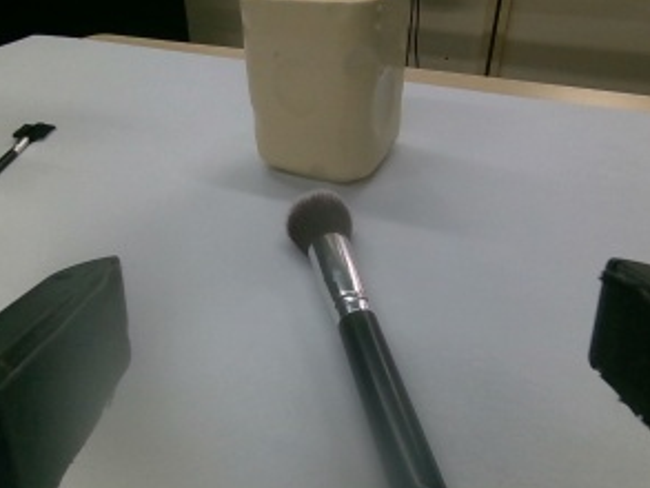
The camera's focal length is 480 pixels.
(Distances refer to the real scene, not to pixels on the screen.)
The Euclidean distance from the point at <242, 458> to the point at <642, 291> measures 13.5 centimetres.
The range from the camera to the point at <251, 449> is 16.8 centimetres.
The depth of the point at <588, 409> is 17.8 centimetres.
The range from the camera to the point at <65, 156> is 35.0 centimetres.
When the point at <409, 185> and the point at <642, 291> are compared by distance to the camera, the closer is the point at <642, 291>.
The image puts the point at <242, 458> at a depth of 16.6 centimetres.
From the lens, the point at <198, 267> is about 24.7 centimetres away.
